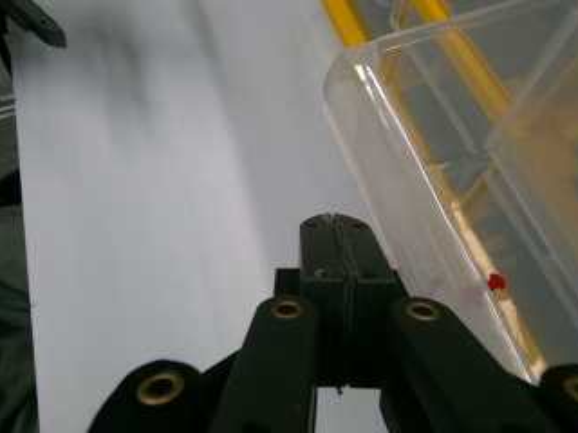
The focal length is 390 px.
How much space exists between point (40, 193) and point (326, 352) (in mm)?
324

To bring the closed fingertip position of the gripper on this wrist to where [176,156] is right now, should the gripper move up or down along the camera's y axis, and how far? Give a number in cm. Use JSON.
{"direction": "up", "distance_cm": 5.7}

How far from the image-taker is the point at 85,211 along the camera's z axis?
12.31 inches

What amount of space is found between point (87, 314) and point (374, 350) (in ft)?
0.85

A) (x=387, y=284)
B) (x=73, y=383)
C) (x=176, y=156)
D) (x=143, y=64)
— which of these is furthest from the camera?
(x=143, y=64)

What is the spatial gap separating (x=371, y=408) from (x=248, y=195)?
173 mm

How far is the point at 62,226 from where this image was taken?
0.31 m

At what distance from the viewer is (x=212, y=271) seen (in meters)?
0.29

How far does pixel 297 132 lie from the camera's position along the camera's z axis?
331 mm

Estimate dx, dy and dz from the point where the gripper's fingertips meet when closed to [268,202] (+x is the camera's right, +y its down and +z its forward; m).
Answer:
(-0.026, -0.017, 0.194)

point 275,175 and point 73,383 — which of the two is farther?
point 275,175

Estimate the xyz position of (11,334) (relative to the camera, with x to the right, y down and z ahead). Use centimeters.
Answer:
(-26.6, 11.4, 37.6)

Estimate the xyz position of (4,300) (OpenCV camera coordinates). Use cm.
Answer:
(-27.7, 8.2, 38.3)

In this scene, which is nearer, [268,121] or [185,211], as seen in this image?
[185,211]

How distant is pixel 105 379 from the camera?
260 mm

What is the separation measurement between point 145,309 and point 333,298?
0.766ft

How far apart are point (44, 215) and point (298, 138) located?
0.21 m

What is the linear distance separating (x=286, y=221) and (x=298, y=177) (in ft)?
0.13

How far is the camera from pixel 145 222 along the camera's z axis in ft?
1.00

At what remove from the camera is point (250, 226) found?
0.30m

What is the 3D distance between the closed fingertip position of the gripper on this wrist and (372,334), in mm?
39

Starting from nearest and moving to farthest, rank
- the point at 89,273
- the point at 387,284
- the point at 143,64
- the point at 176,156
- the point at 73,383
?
the point at 387,284
the point at 73,383
the point at 89,273
the point at 176,156
the point at 143,64

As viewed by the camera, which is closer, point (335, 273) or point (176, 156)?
point (335, 273)

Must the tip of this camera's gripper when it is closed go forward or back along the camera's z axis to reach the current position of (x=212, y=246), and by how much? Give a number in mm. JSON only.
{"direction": "forward", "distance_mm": 182}

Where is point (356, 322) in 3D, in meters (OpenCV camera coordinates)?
(0.014, 0.021, 0.078)

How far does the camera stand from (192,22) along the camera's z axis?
394 millimetres

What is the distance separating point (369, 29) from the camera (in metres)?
0.33
